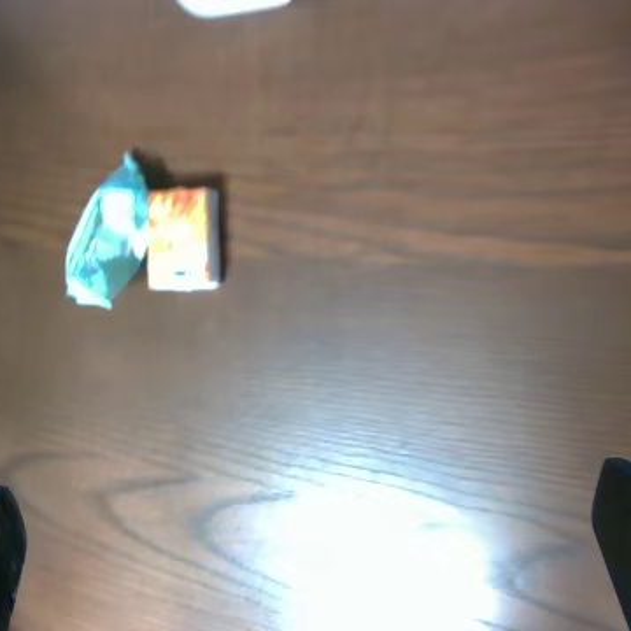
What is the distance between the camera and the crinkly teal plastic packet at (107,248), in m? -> Depth: 0.438 m.
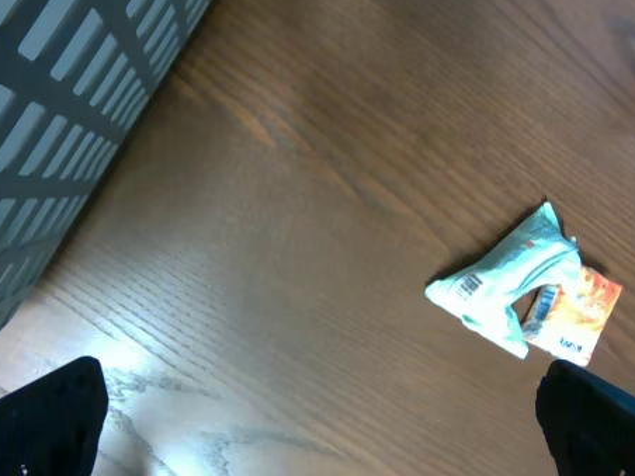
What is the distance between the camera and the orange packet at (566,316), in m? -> Depth: 0.362 m.
